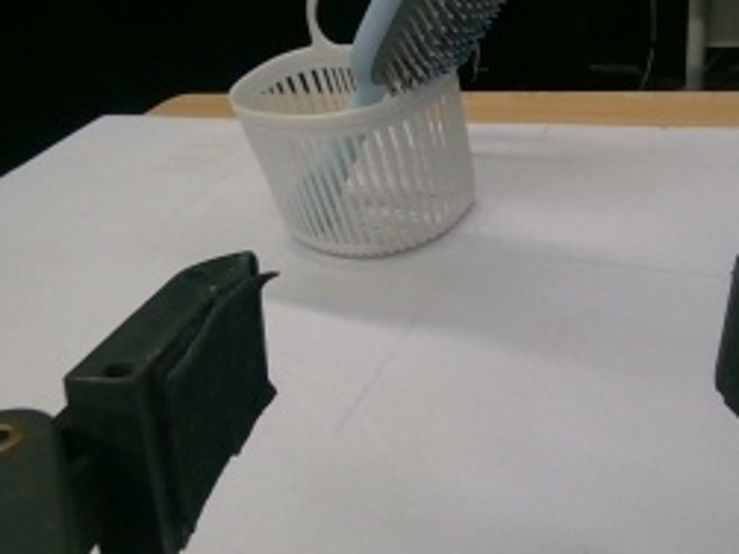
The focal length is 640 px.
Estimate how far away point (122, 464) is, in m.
0.07
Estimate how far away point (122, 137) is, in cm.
63.3
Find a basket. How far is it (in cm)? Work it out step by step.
Position in the image: (366, 166)
Endpoints: (259, 158), (450, 73)
Span in the image = √((450 − 259)² + (158 − 73)²) = 209 px
Actual span ≈ 11.5 cm
Depth = focal length × actual span / span in the image = 640 × 11.5 / 209 = 35.2 cm
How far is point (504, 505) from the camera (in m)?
0.23
